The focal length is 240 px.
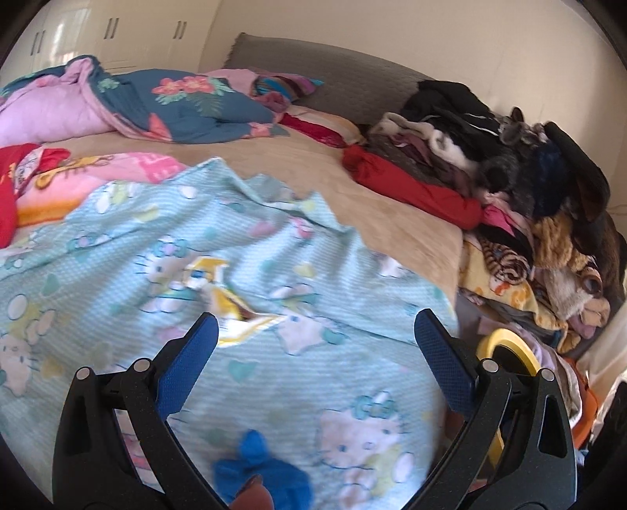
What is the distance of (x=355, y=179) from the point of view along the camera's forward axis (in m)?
0.747

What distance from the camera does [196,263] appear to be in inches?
9.38

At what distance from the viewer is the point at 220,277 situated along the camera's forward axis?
0.231 meters

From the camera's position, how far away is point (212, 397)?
0.162 m

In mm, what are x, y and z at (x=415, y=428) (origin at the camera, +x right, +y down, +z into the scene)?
(106, 185, 183)

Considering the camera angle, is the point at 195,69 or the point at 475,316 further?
the point at 195,69

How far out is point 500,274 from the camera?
66.2cm

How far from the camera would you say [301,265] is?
0.322 metres

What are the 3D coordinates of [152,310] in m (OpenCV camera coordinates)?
(-0.158, 0.060, 0.193)

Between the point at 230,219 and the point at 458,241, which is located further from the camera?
the point at 458,241

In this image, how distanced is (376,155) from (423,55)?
1.177 m

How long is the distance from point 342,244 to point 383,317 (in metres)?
0.137

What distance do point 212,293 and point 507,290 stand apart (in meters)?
0.932

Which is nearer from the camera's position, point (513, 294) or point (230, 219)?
point (230, 219)

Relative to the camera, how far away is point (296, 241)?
1.161 feet

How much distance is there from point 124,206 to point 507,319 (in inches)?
45.80

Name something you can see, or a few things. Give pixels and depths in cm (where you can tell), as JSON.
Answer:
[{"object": "pink blanket", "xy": [59, 181]}, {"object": "light-blue Hello Kitty blanket", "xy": [118, 283], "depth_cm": 19.0}, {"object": "red garment", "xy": [412, 184], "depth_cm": 71.1}, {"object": "blue floral duvet", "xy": [188, 102], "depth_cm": 57.5}]

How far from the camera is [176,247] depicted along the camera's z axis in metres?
0.259
